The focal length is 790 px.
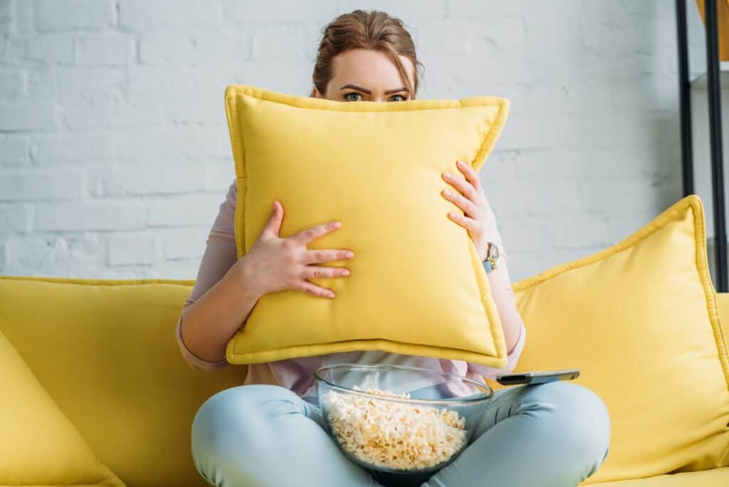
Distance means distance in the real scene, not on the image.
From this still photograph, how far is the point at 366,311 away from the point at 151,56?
1.18 m

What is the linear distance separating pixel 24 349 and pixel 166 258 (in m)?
0.64

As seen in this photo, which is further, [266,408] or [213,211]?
[213,211]

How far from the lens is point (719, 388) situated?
125 centimetres

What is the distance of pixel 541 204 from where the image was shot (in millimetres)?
1977

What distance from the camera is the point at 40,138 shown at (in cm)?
191

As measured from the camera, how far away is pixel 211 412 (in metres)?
0.96

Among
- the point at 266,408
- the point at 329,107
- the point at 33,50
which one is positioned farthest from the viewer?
the point at 33,50

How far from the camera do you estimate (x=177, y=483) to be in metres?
1.24

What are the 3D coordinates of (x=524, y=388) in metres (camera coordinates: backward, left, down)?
(-1.00, -0.20, 0.18)

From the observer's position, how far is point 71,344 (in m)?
1.30

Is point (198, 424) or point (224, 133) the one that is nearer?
point (198, 424)

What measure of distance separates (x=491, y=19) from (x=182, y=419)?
4.17 feet

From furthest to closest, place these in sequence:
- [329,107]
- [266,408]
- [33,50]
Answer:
[33,50] > [329,107] > [266,408]

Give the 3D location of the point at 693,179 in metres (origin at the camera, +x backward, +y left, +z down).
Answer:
(-1.96, -0.82, -0.16)

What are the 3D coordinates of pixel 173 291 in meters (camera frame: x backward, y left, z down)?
(-1.39, 0.34, 0.08)

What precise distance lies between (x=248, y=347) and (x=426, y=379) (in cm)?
26

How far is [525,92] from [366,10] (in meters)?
0.45

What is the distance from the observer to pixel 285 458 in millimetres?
946

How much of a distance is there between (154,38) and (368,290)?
1.19m

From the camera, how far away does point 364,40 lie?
4.47ft

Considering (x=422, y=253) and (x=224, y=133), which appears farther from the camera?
(x=224, y=133)

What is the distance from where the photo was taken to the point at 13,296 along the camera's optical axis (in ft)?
4.34
